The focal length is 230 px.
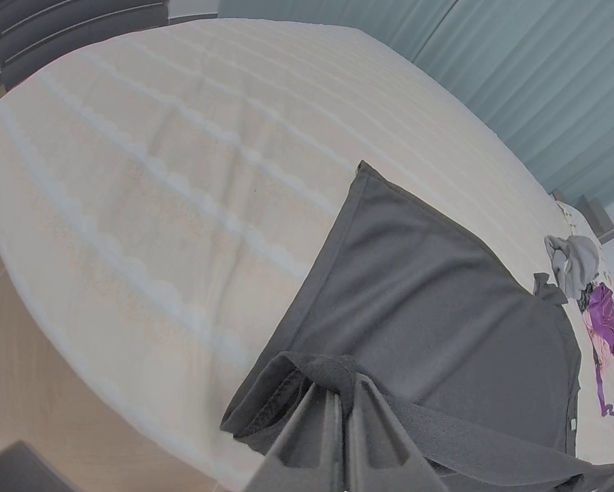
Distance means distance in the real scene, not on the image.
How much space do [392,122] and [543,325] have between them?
46.8cm

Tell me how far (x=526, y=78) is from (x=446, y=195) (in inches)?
55.62

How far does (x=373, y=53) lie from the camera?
0.693 meters

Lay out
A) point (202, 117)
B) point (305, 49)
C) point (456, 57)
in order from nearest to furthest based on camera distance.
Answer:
point (202, 117) → point (305, 49) → point (456, 57)

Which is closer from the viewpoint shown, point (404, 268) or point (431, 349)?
point (431, 349)

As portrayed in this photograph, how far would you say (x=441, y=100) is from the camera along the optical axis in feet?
2.287

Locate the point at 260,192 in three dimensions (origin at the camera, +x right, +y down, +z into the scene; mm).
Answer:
(-44, -49, 215)

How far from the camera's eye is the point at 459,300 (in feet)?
0.729

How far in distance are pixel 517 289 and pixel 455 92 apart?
1.421 metres

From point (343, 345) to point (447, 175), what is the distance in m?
0.371

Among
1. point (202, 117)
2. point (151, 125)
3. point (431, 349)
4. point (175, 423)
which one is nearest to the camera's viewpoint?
point (175, 423)

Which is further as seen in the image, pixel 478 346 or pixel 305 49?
pixel 305 49

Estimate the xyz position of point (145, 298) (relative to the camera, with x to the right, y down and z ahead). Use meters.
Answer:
(-0.111, 0.034, 0.142)

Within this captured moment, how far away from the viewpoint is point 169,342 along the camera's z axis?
0.135 m

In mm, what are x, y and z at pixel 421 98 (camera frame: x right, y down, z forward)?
(327, -453, 579)

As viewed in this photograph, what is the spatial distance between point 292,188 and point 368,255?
0.099 m

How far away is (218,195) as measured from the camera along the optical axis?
199 millimetres

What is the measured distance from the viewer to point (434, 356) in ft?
0.594

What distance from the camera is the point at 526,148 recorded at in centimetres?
103.0

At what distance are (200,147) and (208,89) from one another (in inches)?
4.68

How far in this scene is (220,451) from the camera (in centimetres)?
11.2

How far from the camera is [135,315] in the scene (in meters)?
0.135

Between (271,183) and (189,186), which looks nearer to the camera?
(189,186)
